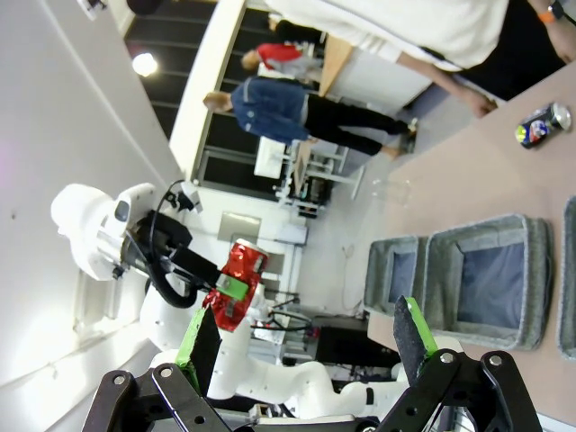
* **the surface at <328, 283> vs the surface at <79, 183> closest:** The surface at <79, 183>
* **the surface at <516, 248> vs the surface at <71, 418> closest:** The surface at <516, 248>
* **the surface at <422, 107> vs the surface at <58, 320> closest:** The surface at <58, 320>
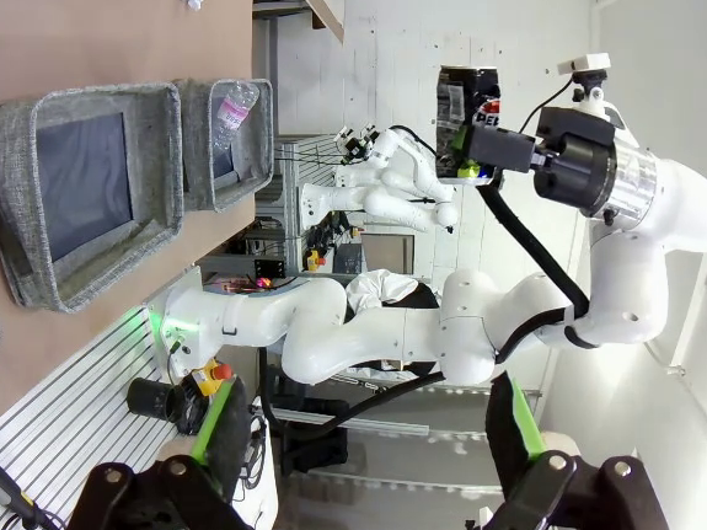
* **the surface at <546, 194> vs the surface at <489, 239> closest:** The surface at <546, 194>
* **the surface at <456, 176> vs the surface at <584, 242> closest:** The surface at <456, 176>
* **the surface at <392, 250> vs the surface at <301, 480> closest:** The surface at <392, 250>
